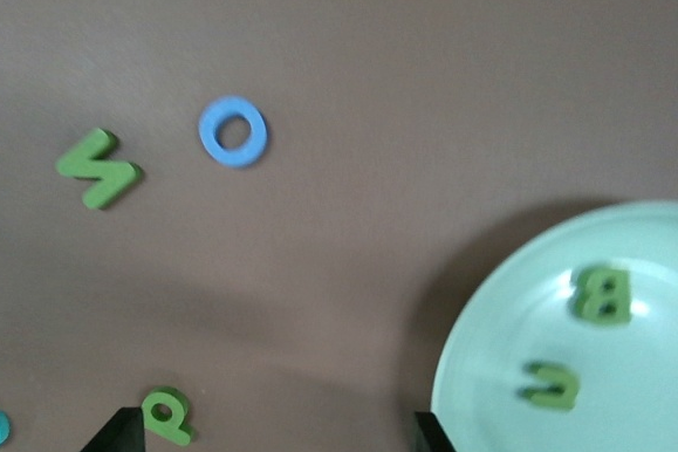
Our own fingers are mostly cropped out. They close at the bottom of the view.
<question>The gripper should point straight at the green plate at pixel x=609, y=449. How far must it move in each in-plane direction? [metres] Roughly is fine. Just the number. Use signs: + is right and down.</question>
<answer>[+0.18, +0.05]</answer>
